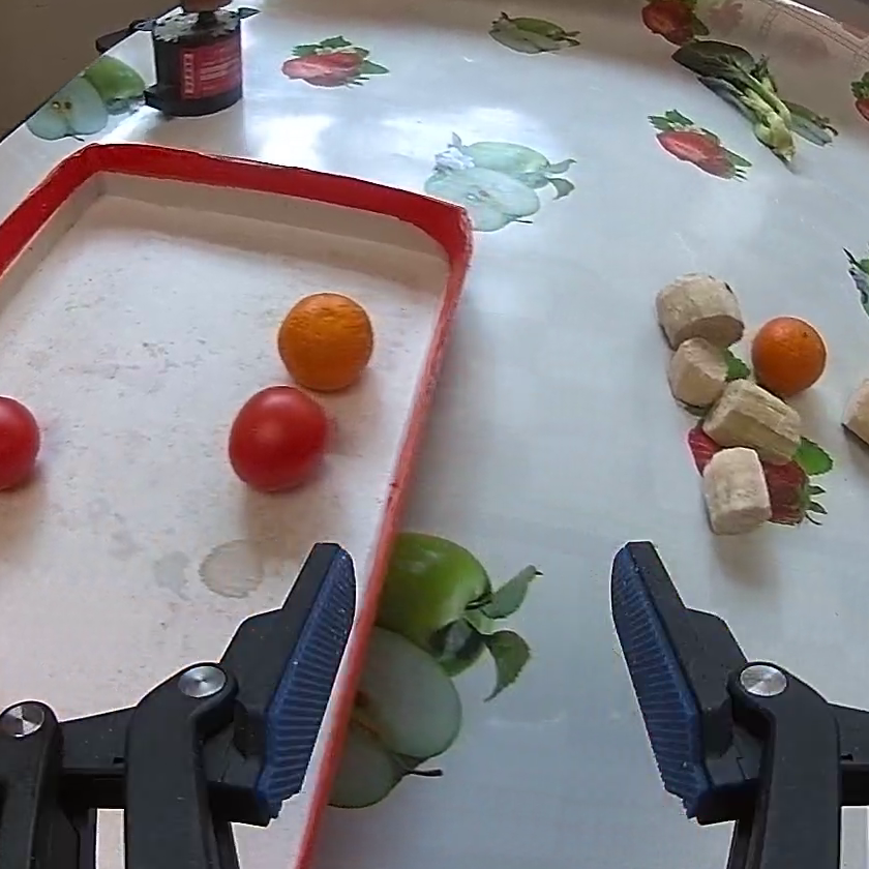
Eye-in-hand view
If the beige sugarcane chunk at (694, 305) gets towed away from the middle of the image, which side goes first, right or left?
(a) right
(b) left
a
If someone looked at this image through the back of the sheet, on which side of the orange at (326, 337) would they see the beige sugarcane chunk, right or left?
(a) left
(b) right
a
